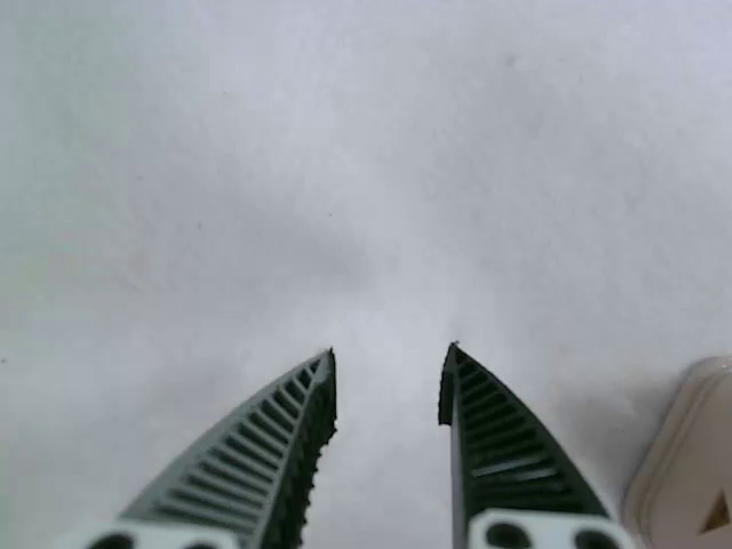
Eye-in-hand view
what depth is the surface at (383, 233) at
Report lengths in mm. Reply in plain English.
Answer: 158 millimetres from the camera.
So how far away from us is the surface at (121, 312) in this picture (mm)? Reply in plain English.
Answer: It's roughly 150 millimetres from the lens.
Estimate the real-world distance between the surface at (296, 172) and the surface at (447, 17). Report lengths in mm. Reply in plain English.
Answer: Approximately 68 millimetres.
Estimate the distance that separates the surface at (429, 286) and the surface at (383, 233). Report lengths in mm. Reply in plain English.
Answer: About 21 millimetres apart.
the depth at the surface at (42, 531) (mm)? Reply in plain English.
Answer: Approximately 145 millimetres.
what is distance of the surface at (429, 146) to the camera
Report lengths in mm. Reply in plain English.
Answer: It's roughly 160 millimetres from the lens.
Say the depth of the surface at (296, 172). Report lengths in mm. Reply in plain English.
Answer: Roughly 156 millimetres.
